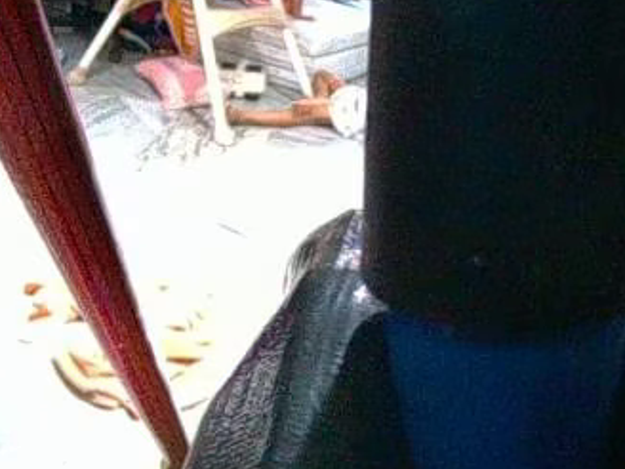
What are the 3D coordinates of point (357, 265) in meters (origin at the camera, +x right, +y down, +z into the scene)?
(0.004, 0.003, 0.068)

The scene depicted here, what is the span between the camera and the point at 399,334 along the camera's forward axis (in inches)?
2.48

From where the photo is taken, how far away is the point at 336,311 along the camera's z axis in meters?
0.065

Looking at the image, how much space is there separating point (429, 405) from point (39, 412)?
1.283 metres

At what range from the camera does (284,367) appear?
62 mm

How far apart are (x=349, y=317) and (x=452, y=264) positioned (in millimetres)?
11

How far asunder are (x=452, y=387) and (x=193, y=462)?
21mm

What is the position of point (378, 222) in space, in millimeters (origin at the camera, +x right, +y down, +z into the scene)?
(5, -1, 63)

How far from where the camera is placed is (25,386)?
1.296 m

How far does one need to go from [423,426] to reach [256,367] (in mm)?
15

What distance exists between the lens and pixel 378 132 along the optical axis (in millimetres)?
61

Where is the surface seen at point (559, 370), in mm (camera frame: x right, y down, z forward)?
(19, 11, 59)

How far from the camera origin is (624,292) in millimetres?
58

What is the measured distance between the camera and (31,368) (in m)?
1.334

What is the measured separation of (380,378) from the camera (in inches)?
2.49

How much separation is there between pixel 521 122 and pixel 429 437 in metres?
0.027

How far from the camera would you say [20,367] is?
1336 millimetres
